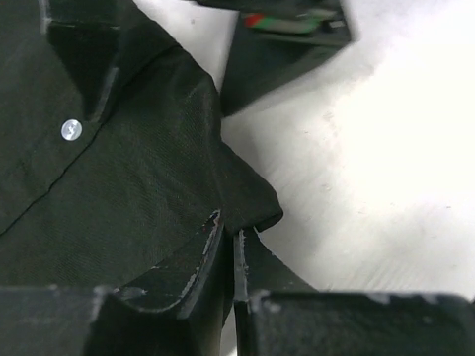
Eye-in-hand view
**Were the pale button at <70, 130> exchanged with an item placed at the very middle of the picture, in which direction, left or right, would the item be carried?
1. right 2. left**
2.

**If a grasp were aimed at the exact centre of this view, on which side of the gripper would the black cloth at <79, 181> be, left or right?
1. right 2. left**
2.

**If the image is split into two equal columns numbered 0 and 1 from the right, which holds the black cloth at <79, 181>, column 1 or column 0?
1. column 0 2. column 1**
2.

